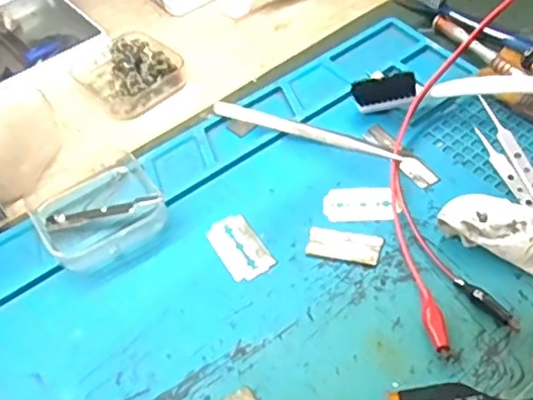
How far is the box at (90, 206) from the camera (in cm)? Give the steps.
Edge pixels: (47, 251), (158, 188)
Real size ≈ 7.0 cm
Apparent size = √((158 − 47)² + (251 − 188)²) = 128 px
Focal length ≈ 630 px
Depth = focal length × real size ÷ apparent size = 630 × 7.0 ÷ 128 = 34.5 cm
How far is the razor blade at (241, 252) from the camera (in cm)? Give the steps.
Edge pixels: (220, 220), (258, 276)
Real size ≈ 3.6 cm
Apparent size = √((258 − 220)² + (276 − 220)²) = 68 px
Depth = focal length × real size ÷ apparent size = 630 × 3.6 ÷ 68 = 33.4 cm
